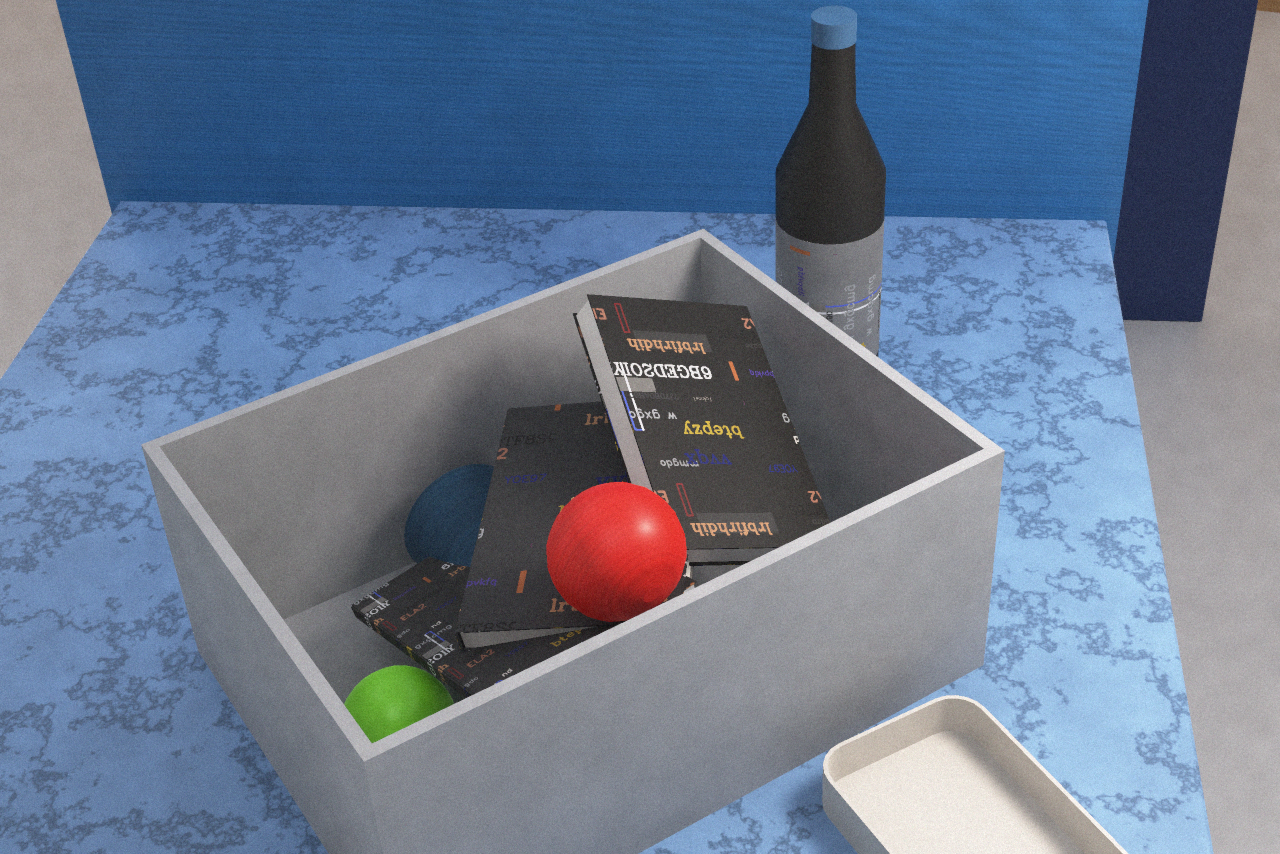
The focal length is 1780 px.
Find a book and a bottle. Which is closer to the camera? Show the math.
Book: pixel (701, 423), depth ≈ 106.8 cm
Bottle: pixel (833, 192), depth ≈ 119.9 cm
Depths: 106.8 < 119.9
Closer: book
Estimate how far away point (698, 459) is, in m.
1.050
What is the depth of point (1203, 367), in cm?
272.4
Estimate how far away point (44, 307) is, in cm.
301.2
